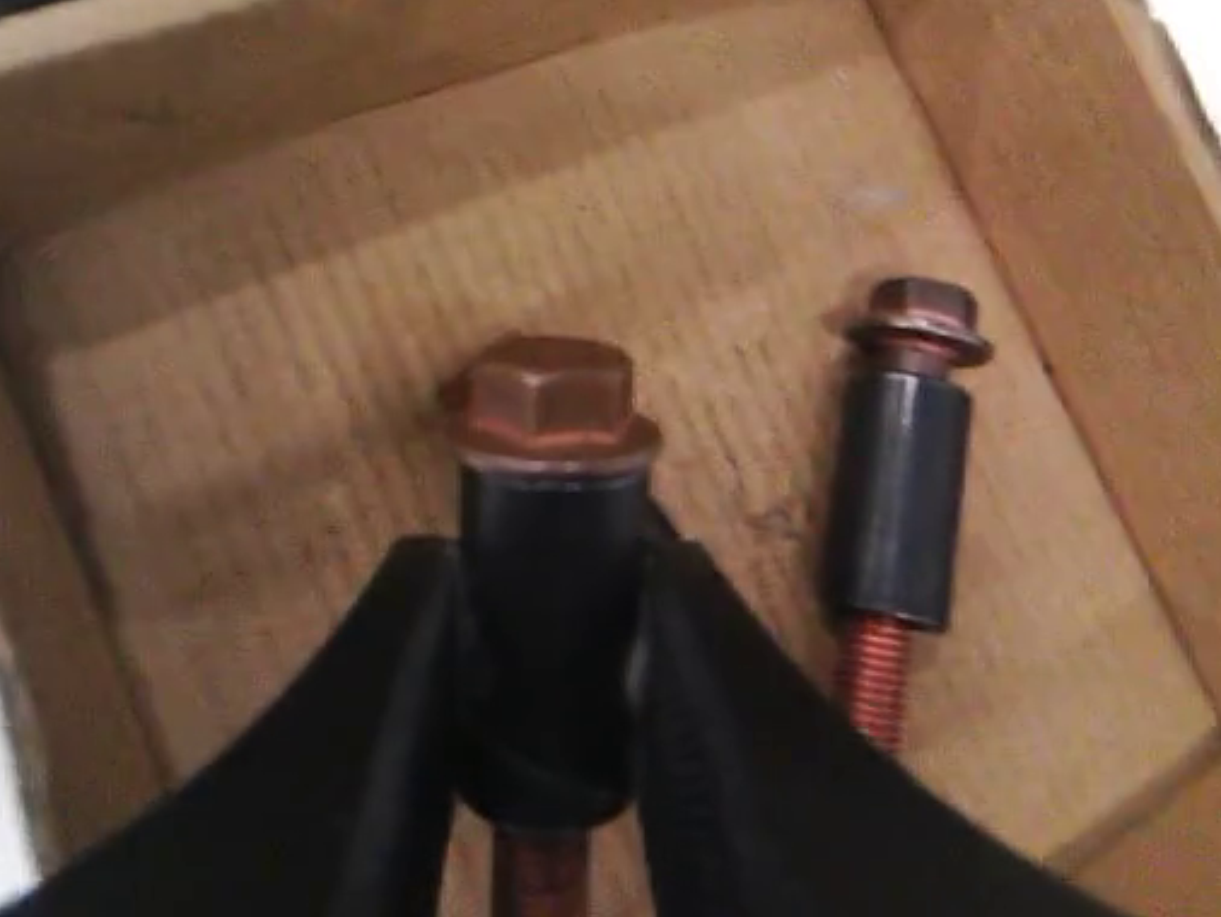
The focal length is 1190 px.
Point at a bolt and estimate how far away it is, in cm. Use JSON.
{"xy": [551, 399], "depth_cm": 10.5}
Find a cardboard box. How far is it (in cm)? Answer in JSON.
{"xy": [187, 225], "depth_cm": 16.3}
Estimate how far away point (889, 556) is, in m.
0.164
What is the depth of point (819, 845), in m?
0.067
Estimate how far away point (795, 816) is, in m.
0.070
